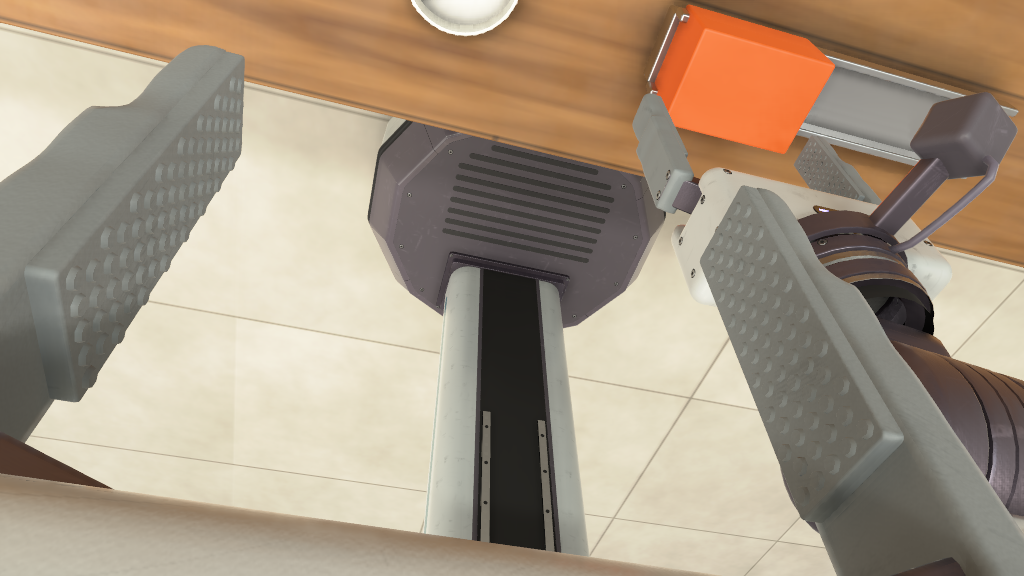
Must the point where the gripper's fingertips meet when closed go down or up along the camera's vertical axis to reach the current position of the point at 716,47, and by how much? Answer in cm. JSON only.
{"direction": "up", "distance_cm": 12.1}

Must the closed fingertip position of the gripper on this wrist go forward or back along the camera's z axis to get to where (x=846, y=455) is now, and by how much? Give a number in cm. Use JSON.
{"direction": "back", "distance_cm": 4.6}

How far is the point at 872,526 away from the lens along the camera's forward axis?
9.6cm

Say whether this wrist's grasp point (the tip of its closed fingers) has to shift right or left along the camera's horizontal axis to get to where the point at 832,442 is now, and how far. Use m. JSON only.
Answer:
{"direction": "right", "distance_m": 0.052}

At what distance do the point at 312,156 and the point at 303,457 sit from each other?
1.000m

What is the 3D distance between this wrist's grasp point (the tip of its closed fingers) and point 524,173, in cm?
98.2

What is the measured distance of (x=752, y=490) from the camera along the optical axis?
83.30 inches

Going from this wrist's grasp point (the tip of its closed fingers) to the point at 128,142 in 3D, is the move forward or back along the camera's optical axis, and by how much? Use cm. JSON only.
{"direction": "back", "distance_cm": 4.9}

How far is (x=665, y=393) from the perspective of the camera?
1.825 m

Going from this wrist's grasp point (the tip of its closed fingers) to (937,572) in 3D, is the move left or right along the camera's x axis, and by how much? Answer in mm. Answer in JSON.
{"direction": "right", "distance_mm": 53}

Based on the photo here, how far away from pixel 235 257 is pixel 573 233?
804 millimetres

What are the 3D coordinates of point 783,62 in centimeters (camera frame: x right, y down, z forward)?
(16.8, -13.9, 41.5)

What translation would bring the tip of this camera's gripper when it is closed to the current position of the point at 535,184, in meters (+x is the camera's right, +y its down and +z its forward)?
(0.043, -0.148, 0.979)

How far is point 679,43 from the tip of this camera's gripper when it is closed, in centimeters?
34.2

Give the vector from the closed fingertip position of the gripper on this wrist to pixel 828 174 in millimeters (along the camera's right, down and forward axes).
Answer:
(188, -41, 248)

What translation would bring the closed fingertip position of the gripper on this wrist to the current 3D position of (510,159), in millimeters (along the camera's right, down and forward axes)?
(1, -184, 951)

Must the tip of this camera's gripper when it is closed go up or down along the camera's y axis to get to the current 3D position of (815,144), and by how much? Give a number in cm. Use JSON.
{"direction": "up", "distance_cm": 6.2}

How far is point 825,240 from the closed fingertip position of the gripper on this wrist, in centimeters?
18.6

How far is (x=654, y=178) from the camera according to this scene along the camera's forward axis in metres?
0.346

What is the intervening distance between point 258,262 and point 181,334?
0.325 meters
